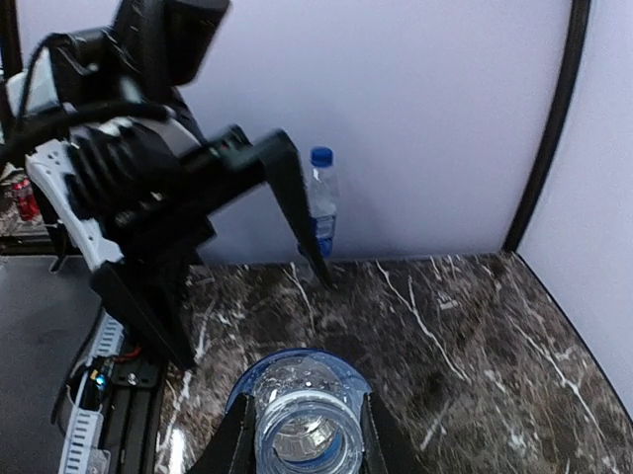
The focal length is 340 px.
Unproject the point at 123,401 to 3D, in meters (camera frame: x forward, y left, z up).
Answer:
(0.367, 0.243, -0.216)

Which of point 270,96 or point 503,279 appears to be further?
point 503,279

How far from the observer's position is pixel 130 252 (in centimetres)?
18.8

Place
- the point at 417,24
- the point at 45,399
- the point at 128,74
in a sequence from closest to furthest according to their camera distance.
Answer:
the point at 128,74, the point at 45,399, the point at 417,24

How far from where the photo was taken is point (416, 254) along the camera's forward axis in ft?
2.333

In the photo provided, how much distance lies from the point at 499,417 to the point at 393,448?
438mm

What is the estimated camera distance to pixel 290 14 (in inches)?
16.38

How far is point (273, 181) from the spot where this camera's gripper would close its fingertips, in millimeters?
109

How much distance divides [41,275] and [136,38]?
61.7cm

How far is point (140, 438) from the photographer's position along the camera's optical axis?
328mm

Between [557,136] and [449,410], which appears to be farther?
[557,136]

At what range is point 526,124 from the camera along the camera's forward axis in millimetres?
560

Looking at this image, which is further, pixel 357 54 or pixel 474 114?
pixel 474 114

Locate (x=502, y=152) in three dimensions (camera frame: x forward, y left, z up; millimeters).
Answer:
(590, -394, 172)

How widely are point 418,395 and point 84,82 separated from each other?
0.496 meters

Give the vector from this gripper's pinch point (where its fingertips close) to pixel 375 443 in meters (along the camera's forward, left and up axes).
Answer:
(-0.023, -0.016, 0.002)

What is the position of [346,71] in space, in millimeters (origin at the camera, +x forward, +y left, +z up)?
(477, -61, 256)

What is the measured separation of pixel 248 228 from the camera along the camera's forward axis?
622 mm

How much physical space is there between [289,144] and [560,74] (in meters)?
0.672

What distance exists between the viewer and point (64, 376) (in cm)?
37.7

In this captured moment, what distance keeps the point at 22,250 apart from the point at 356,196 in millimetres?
754

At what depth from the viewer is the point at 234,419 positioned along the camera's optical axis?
7.8 cm

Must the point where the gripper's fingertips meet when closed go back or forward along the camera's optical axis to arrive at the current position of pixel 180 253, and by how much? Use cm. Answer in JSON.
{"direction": "forward", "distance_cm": 11.9}

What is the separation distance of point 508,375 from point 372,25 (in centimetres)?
57.1

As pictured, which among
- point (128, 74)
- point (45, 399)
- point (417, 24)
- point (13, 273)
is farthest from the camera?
point (13, 273)

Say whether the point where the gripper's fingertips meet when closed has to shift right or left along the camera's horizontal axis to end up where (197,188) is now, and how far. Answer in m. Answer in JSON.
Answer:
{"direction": "left", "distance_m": 0.058}

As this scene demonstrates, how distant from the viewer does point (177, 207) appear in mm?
177
